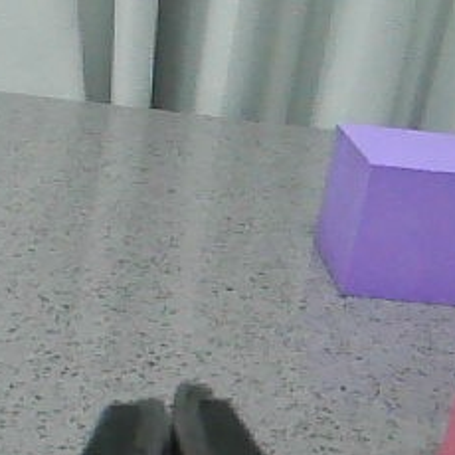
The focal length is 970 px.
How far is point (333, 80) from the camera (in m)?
0.673
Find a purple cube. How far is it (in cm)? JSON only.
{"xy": [416, 198], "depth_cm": 39.9}
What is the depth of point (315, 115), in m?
0.692
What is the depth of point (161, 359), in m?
0.345
